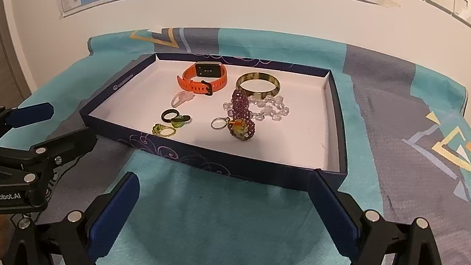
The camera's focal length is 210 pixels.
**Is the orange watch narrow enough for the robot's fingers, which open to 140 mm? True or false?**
true

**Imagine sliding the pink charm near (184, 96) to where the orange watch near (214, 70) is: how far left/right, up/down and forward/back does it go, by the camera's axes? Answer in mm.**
right by 40 mm, up by 43 mm, forward by 33 mm

